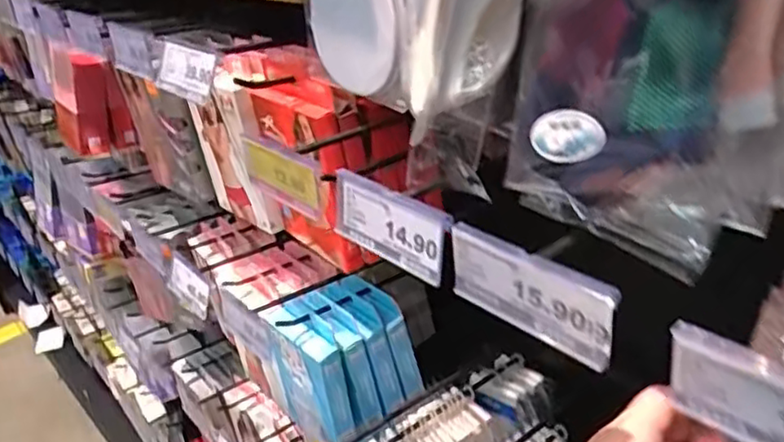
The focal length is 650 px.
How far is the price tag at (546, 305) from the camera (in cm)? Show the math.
Edge pixels: (454, 264), (611, 332)
Actual size ≈ 9.2 cm
Size in pixels = √((611 - 454)² + (332 - 264)²) = 171 px
Depth = focal length · actual size / size in pixels = 650 · 9.2 / 171 = 35.0 cm
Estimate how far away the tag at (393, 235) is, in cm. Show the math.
Edge pixels: (338, 170), (439, 286)
Actual size ≈ 9.8 cm
Size in pixels = √((439 - 338)² + (286 - 170)²) = 154 px
Depth = focal length · actual size / size in pixels = 650 · 9.8 / 154 = 41.4 cm
